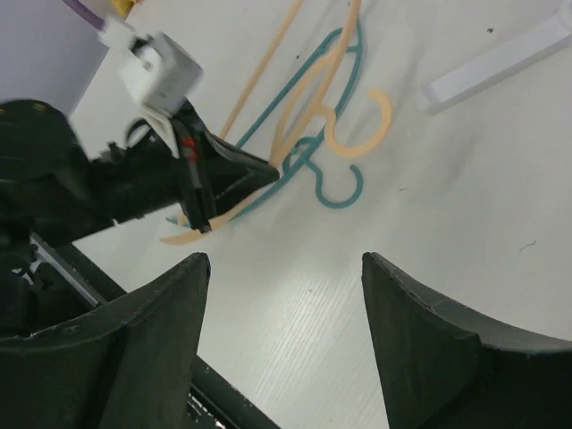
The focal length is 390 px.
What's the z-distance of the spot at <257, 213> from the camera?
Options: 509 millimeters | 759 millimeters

509 millimeters

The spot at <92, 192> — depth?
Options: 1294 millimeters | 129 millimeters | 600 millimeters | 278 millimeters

278 millimeters

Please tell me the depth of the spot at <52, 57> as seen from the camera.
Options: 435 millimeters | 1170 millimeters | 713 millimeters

713 millimeters

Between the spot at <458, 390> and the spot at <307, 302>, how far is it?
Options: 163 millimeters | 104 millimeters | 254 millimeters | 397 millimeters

397 millimeters

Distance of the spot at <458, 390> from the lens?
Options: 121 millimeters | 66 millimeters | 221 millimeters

66 millimeters

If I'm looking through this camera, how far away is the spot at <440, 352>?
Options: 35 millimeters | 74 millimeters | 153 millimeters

74 millimeters

